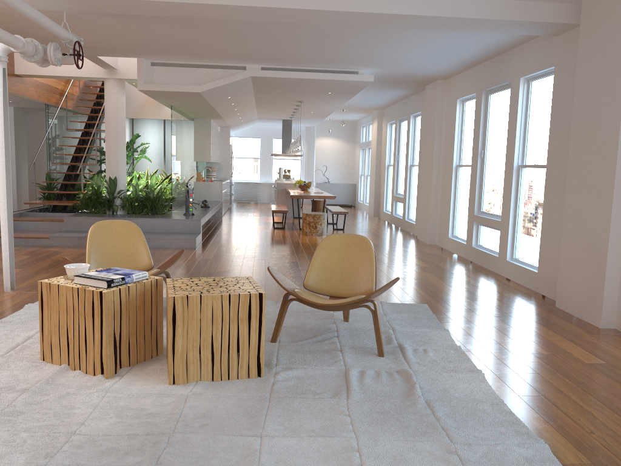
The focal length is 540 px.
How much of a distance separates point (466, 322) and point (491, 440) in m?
2.05

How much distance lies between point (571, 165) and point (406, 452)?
3545 millimetres

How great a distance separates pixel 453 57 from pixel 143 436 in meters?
6.14

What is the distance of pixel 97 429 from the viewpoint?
2.51 meters

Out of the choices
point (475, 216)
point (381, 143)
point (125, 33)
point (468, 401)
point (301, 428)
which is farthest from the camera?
point (381, 143)

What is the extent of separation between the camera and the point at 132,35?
6.26 m

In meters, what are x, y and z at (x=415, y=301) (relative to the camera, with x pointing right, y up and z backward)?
(1.01, -0.66, -5.15)

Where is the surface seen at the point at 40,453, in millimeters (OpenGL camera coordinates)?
(-1151, -941, -2297)

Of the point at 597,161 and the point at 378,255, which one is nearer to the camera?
the point at 597,161

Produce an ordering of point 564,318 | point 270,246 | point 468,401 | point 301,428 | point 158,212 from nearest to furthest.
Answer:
point 301,428
point 468,401
point 564,318
point 270,246
point 158,212

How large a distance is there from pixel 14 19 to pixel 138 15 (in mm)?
1434

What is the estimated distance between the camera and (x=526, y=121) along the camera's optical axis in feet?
20.5

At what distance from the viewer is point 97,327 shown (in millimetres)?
3092

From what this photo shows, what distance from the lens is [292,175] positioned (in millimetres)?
18013

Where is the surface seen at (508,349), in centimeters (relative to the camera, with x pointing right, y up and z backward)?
(141, -83, -384)

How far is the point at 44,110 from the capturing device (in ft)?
40.8

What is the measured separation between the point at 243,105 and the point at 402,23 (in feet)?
20.5

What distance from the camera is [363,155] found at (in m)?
16.5

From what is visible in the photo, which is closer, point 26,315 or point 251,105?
point 26,315

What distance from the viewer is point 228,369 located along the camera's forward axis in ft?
10.3

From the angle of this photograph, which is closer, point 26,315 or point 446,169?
point 26,315

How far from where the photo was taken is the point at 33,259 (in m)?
6.73

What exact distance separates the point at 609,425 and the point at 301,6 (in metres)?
3.91
